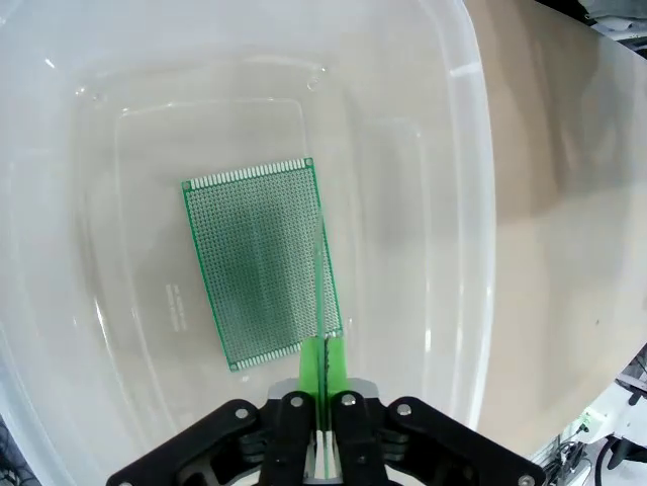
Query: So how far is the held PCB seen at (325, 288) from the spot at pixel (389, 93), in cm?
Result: Measured in 3D, the distance from the held PCB seen at (325, 288) to the spot at pixel (389, 93) is 13.8 cm.
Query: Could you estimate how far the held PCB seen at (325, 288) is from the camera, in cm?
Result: The camera is separated from the held PCB seen at (325, 288) by 23.4 cm.
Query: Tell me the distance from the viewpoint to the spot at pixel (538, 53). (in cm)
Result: The spot at pixel (538, 53) lies at roughly 28.3 cm from the camera.
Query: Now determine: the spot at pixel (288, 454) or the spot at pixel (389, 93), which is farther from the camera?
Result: As for the spot at pixel (288, 454) and the spot at pixel (389, 93), the farther away is the spot at pixel (389, 93).
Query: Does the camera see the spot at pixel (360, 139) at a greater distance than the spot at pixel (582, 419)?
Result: no
